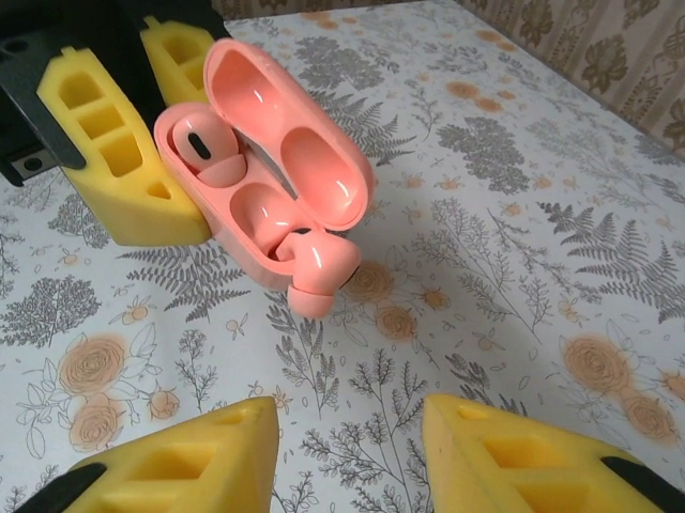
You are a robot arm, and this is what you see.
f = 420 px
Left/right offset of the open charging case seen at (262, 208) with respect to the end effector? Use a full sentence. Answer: Measured sideways from the fingers, the position of the open charging case seen at (262, 208) is 2.4cm left.
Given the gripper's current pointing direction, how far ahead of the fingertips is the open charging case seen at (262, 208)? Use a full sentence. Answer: In the gripper's forward direction, the gap from the tips to the open charging case seen at (262, 208) measures 4.2cm.
